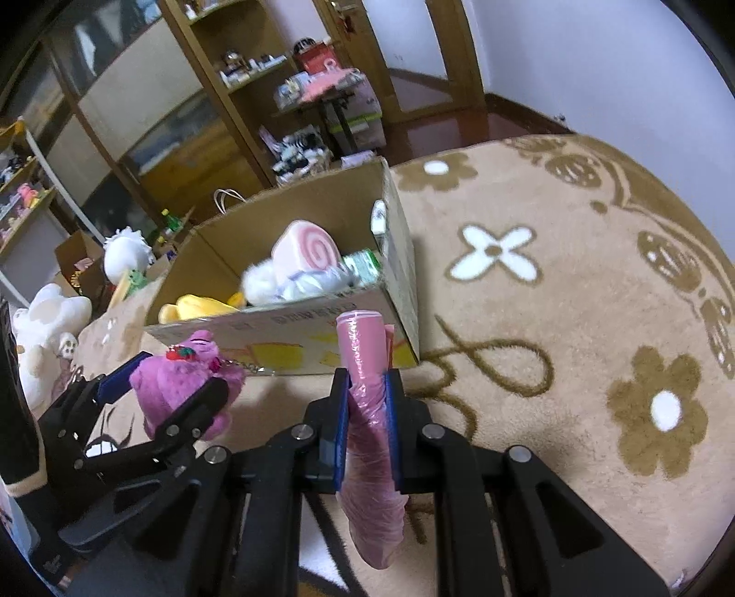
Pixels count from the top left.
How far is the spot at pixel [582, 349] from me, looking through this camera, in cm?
17.4 centimetres, roughly.
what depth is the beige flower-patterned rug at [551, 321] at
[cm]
19.5 centimetres.
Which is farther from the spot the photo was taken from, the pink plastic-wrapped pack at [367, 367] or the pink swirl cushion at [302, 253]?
It's the pink swirl cushion.
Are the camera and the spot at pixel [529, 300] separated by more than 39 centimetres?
no
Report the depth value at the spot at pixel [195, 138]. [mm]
1046 millimetres.
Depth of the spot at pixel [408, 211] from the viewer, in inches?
I'd estimate 13.2 inches.
